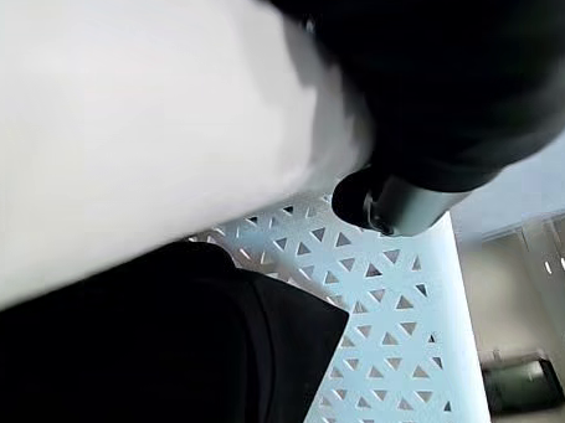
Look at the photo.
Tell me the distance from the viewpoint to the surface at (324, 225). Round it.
17 centimetres, roughly.

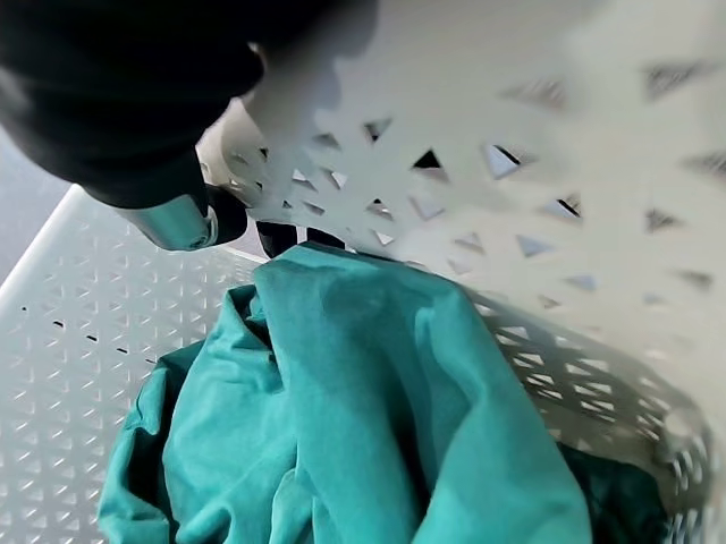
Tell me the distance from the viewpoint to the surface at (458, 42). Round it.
4 centimetres, roughly.

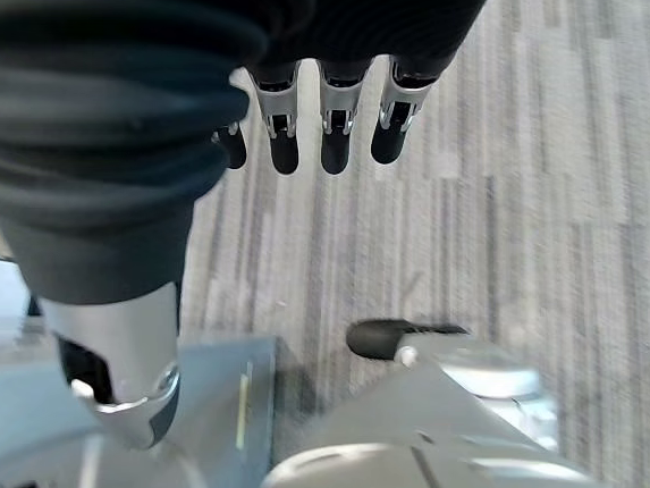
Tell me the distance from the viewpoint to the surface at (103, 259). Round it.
6 centimetres, roughly.

